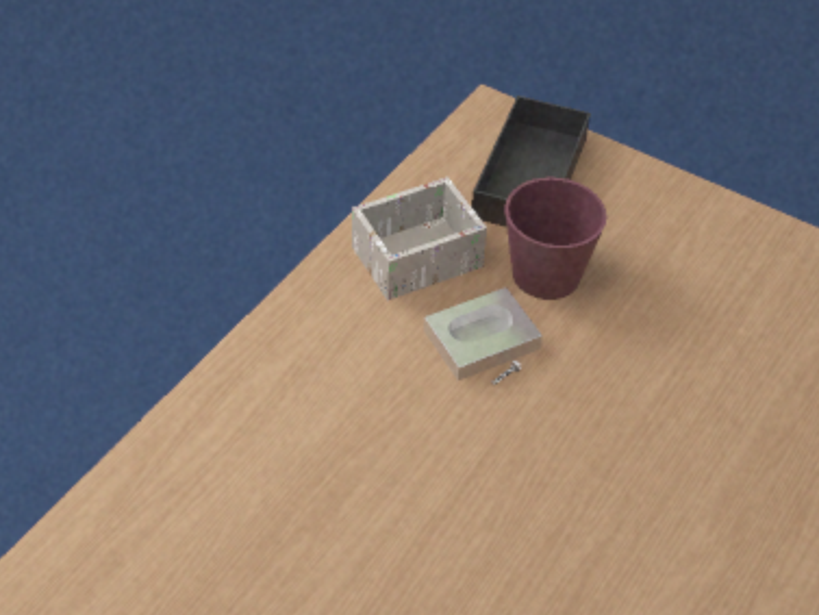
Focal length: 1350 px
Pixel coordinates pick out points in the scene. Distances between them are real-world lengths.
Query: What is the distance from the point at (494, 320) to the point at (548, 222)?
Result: 11 centimetres.
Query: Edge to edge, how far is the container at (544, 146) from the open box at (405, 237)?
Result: 2 centimetres.
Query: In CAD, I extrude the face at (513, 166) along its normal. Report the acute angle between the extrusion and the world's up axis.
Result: 0 degrees.
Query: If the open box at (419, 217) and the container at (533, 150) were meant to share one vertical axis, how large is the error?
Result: 15 centimetres.
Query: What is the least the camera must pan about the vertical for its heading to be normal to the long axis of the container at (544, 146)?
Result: 71 degrees.
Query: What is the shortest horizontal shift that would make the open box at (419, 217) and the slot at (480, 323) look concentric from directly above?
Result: 11 centimetres.
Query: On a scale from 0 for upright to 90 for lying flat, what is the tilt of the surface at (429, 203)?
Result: 0 degrees.
